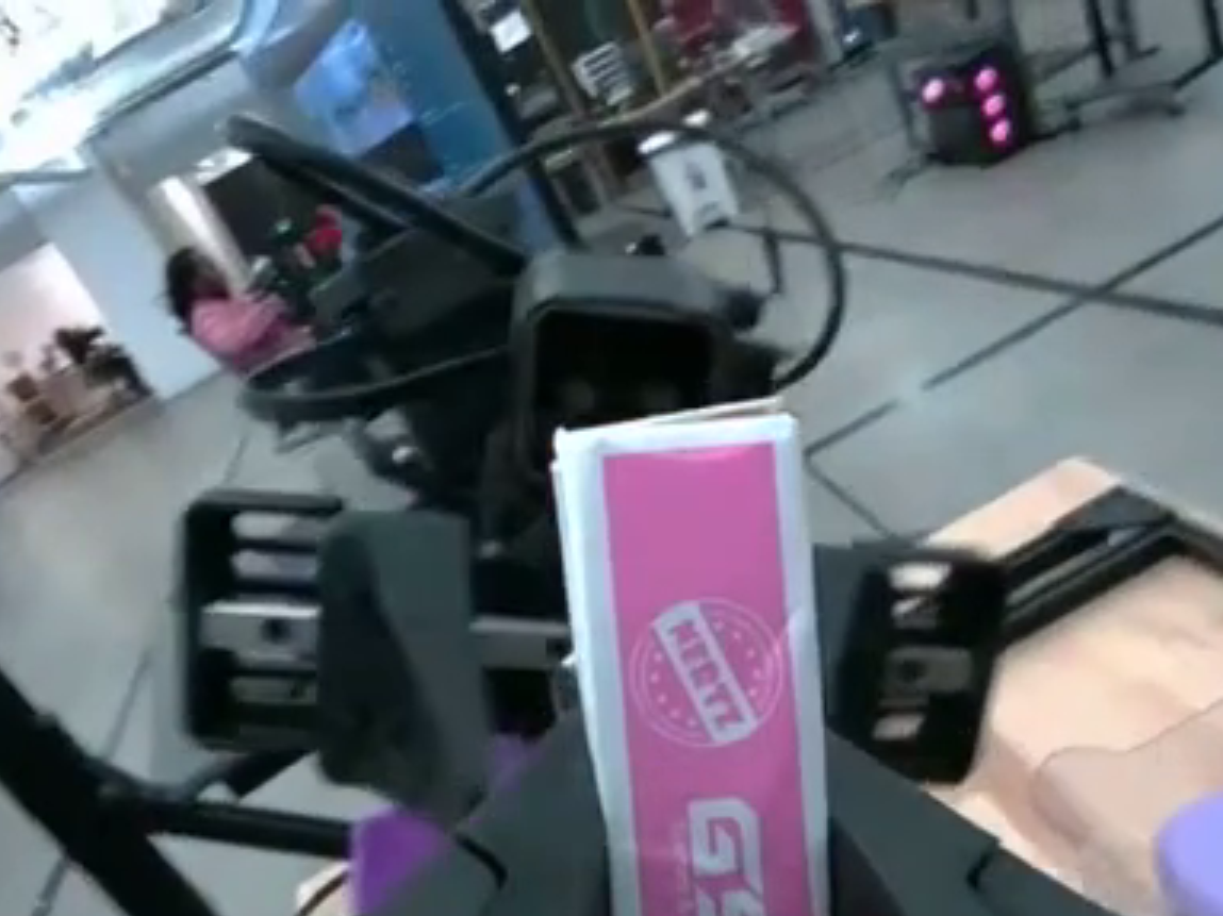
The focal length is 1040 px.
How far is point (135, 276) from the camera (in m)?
5.66
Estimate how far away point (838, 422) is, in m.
3.35
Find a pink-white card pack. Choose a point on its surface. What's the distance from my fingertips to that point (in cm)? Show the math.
Where the fingertips would meet: pixel (701, 758), depth ≈ 10.9 cm
Pink-white card pack: pixel (678, 489), depth ≈ 8.0 cm
Forward = object depth - fingertip depth = 8.0 - 10.9 = -2.9 cm
Right of the fingertips ≈ -0.5 cm
Down from the fingertips ≈ -2.6 cm
Straight-line distance = √(forward² + right² + down²) = √((-2.9)² + (-0.5)² + (-2.6)²) = 3.9 cm
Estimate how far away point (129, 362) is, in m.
5.79
